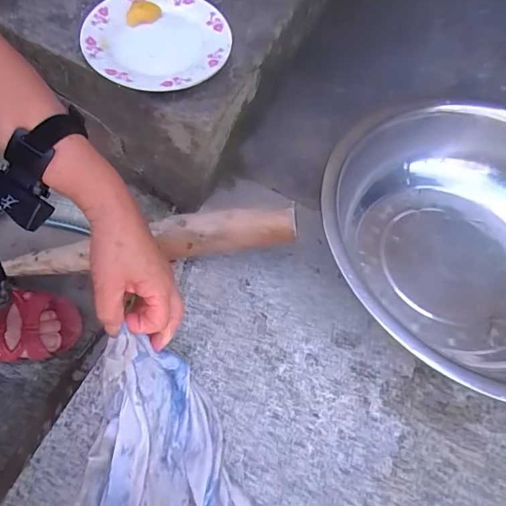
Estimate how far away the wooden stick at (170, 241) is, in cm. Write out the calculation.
Edge pixels: (2, 264), (294, 220)
Real span ≈ 38.3 cm
Span in the image = √((294 − 2)² + (264 − 220)²) = 295 px
Focal length ≈ 430 px
Distance = focal length × real span ÷ span in the image = 430 × 38.3 ÷ 295 = 55.8 cm
